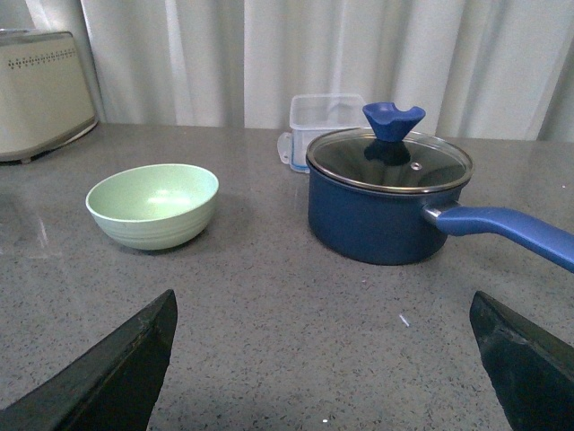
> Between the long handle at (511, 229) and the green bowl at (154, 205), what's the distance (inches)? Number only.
14.6
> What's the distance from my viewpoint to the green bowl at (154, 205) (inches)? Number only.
17.1
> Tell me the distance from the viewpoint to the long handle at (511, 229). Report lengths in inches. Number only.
9.8
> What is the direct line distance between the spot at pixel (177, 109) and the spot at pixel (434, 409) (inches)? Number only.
28.2
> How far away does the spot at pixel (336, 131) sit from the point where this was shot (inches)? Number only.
17.1
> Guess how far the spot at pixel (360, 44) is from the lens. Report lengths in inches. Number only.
25.3
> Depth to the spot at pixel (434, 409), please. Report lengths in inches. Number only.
9.1
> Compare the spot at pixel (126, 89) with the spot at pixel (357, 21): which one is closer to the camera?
spot at pixel (357, 21)
